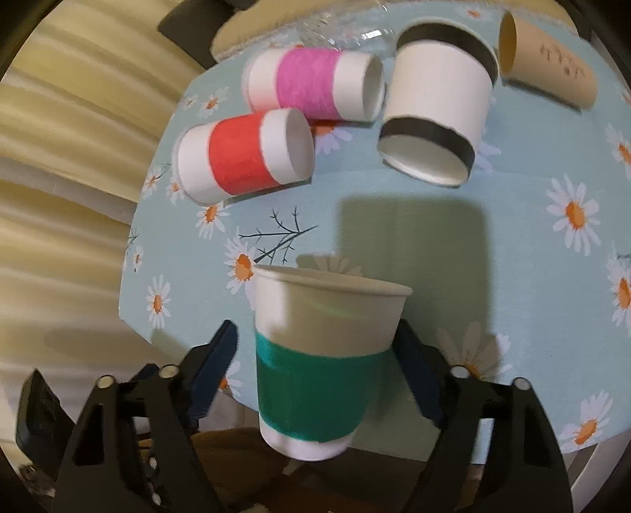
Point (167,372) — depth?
7.0 cm
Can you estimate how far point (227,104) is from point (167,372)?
32.0 cm
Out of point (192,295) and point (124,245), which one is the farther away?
point (124,245)
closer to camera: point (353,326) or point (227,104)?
point (353,326)
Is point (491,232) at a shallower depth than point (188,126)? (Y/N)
Y
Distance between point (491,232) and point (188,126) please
40.2 cm
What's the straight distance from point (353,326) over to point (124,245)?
84.5 cm
